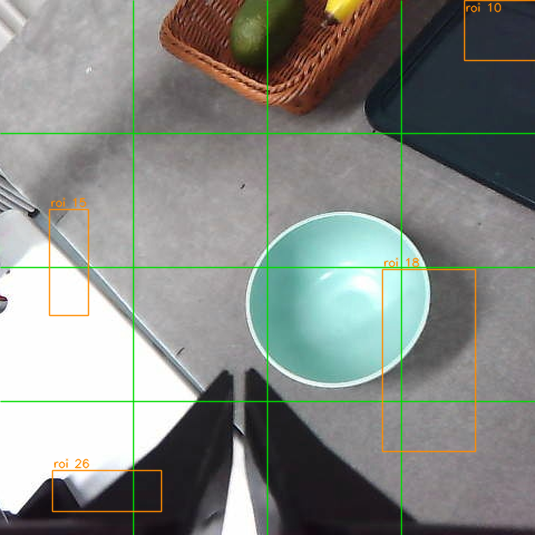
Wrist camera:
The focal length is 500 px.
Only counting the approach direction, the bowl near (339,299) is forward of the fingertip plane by 238 mm.
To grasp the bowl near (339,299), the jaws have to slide right.
